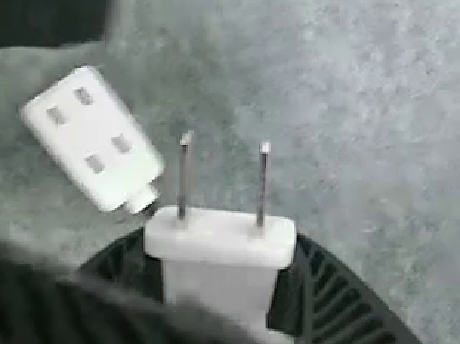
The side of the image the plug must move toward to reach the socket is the left.
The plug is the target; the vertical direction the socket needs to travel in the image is down.
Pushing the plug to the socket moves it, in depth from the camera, farther
